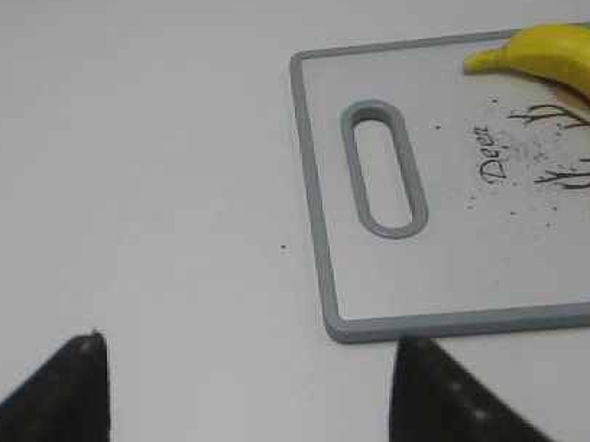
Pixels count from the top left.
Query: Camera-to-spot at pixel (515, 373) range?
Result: Approximately 36 centimeters
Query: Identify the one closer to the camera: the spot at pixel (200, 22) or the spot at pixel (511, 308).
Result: The spot at pixel (511, 308)
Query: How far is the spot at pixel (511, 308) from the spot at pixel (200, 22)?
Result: Approximately 32 centimeters
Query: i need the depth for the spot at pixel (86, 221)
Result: Approximately 43 centimeters
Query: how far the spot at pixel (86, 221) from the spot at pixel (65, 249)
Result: Approximately 2 centimeters
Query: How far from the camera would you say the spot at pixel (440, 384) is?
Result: Approximately 10 centimeters
